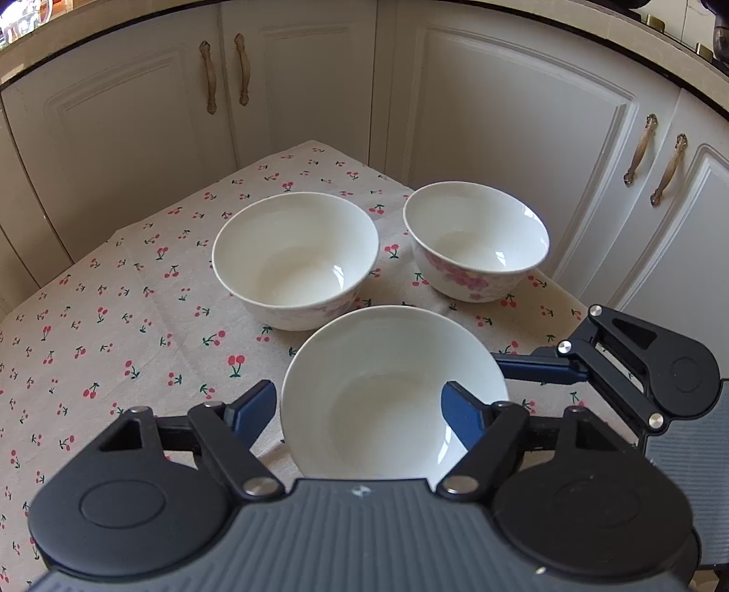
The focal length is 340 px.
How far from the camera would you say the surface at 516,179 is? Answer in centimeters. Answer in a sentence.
The estimated depth of the surface at 516,179 from the camera is 60.5 cm.
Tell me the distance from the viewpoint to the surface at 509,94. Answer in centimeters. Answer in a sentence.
The surface at 509,94 appears at a camera distance of 50.2 cm.
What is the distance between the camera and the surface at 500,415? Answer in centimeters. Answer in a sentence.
The camera sees the surface at 500,415 at a depth of 10.0 cm.
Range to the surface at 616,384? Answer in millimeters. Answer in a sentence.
In this image, the depth of the surface at 616,384 is roughly 118 mm.
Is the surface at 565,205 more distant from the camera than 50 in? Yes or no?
no
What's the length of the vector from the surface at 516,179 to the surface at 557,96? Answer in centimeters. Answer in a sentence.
The Euclidean distance from the surface at 516,179 to the surface at 557,96 measures 20.3 cm.
